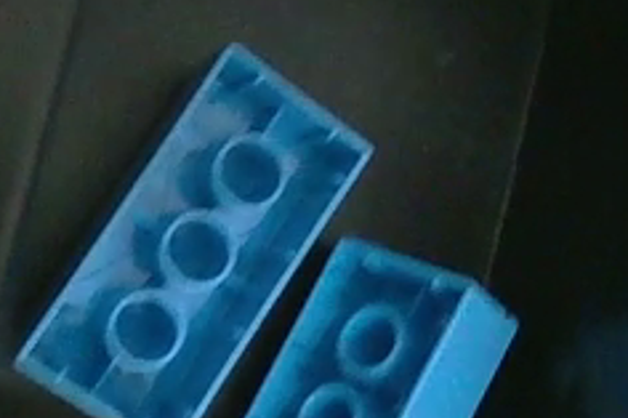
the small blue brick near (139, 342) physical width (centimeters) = 3.1
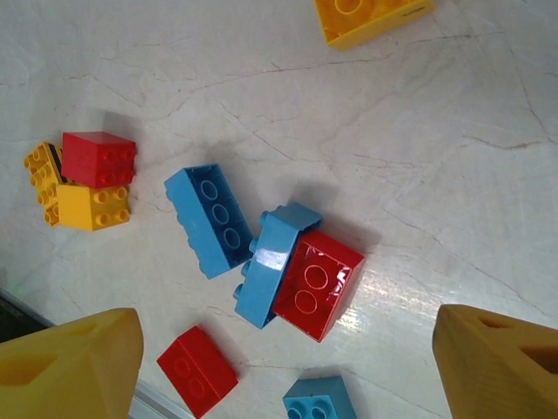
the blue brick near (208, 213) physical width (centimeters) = 3.6
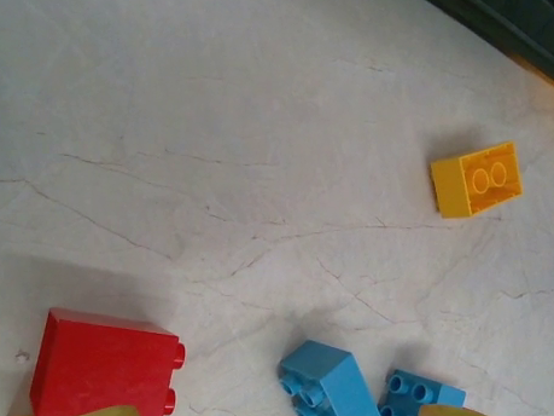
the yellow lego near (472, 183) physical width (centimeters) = 3.1
